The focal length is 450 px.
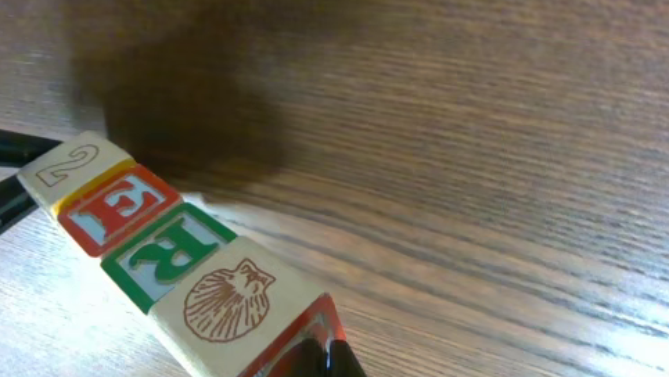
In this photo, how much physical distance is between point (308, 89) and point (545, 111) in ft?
0.226

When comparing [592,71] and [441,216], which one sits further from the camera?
[441,216]

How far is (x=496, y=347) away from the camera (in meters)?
0.148

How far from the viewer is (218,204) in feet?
0.552

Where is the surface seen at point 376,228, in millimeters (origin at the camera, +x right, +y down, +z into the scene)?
(14, 13, 150)

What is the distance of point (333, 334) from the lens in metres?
0.106

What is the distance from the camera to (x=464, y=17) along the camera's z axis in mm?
122

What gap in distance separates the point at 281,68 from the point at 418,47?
43mm

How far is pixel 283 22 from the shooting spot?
13.9cm

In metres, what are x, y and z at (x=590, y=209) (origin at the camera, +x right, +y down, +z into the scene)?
(0.071, 0.006, 0.126)

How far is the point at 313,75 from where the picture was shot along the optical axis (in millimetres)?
141

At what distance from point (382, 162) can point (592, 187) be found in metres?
0.059

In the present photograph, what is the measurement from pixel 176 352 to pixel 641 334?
0.424 ft

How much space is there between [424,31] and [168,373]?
0.612 feet

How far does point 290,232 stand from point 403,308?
48mm

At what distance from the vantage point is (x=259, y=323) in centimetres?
9.8

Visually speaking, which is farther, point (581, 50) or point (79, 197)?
point (79, 197)

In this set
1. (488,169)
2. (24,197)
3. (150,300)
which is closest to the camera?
(150,300)

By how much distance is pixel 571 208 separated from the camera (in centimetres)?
12.8

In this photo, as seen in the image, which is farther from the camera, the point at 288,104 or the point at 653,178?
the point at 288,104

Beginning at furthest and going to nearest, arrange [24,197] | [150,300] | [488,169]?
[24,197] > [488,169] > [150,300]

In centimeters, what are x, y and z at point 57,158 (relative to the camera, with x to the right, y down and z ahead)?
(-9.5, -1.0, 15.1)

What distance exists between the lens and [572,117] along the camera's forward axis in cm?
12.1
